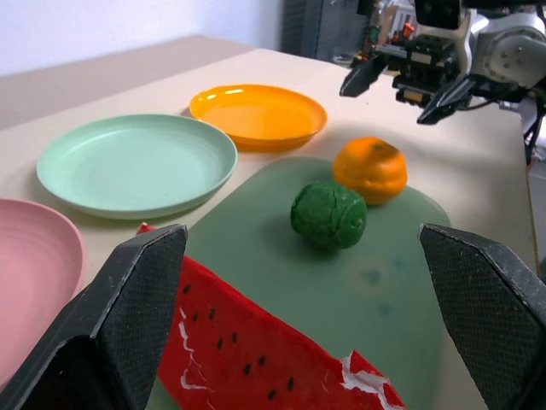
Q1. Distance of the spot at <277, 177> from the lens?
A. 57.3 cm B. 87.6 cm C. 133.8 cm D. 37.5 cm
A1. D

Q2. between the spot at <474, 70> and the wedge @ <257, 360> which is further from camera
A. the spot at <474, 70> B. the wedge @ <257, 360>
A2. A

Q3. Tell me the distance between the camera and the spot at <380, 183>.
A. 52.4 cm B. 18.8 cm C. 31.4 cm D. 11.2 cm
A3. C

